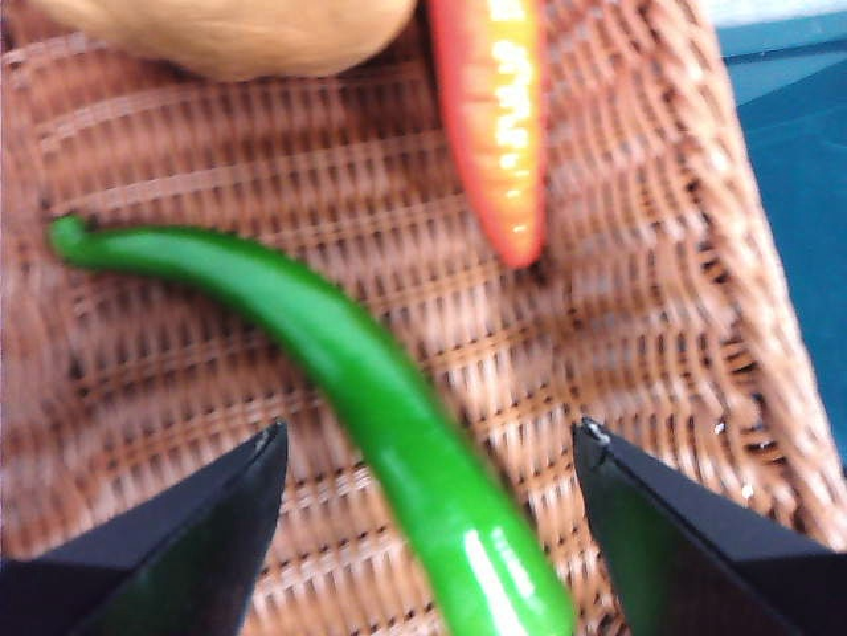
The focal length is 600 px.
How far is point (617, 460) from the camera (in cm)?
9.2
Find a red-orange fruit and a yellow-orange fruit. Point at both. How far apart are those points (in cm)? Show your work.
Red-orange fruit: at (496, 119), depth ≈ 15.7 cm
Yellow-orange fruit: at (238, 33), depth ≈ 13.9 cm
Gap in the image plane ≈ 6.3 cm
Depth gap = 15.7 − 13.9 = 1.8 cm
Distance = √(gap in the image plane² + depth gap²) = √(6.3² + 1.8²) = 6.6 cm
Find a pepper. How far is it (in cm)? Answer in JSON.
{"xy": [385, 399], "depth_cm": 14.4}
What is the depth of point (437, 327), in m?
0.177
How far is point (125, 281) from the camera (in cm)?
16.2
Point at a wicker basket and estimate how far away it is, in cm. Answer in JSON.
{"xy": [624, 304], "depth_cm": 16.6}
